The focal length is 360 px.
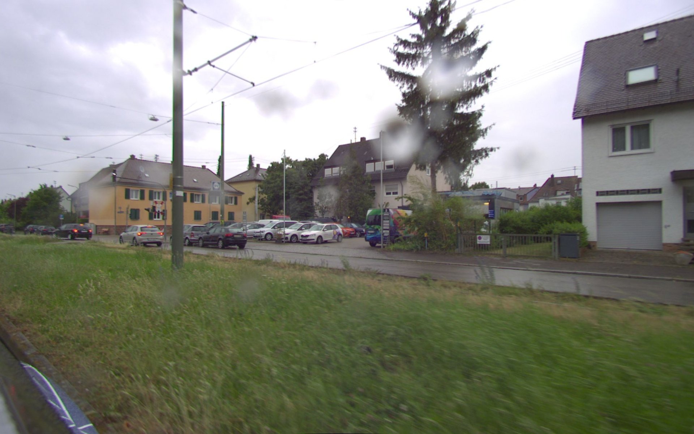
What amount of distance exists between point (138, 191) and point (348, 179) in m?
29.7

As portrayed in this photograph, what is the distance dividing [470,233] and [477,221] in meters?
3.16

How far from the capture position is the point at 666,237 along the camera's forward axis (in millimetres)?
15116

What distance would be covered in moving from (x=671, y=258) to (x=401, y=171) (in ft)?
101

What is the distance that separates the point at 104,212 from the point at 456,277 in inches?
2148

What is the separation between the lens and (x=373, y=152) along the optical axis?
5084 centimetres

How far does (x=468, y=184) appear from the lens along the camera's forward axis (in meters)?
55.2

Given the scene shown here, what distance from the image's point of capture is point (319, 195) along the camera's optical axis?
48046mm

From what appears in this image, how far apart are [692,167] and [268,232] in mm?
25893

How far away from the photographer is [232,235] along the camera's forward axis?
76.4 ft

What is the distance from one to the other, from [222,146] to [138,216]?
26.5 meters

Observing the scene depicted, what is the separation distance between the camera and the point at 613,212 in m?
16.5

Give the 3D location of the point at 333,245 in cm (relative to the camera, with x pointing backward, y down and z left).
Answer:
(-2575, 209, 60)

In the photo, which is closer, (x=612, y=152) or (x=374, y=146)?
(x=612, y=152)

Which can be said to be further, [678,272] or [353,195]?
[353,195]

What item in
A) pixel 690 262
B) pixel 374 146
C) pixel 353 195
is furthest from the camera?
pixel 374 146

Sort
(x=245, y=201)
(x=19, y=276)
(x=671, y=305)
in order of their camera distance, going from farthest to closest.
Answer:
1. (x=245, y=201)
2. (x=671, y=305)
3. (x=19, y=276)

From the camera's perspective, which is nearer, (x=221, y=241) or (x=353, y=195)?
(x=221, y=241)

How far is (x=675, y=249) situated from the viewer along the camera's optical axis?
49.0 ft

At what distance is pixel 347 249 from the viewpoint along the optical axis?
2212 cm

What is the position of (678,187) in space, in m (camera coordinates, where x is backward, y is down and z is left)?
(-14.88, -1.15, -13.92)

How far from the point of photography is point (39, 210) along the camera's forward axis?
6953cm

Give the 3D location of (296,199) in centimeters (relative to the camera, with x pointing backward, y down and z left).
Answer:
(-4740, -211, 586)
